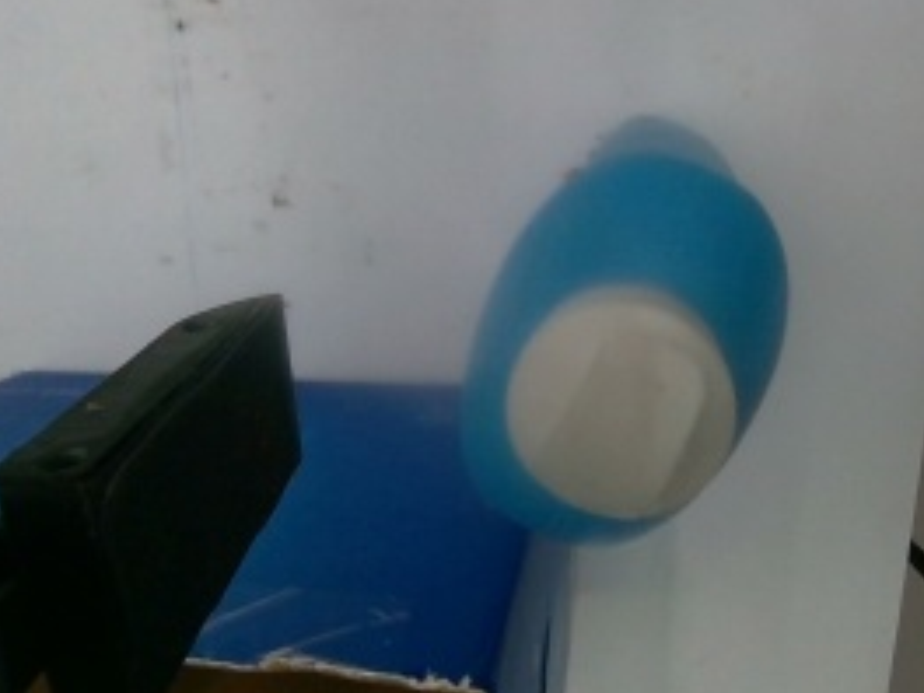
[request] To pick up the white cap @ (x=621, y=404), how wide is it across, in cm? Format: JSON
[reply] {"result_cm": 3.3}
[request] Find the depth of the white cap @ (x=621, y=404). Answer in cm. Format: JSON
[reply] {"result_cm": 10.9}
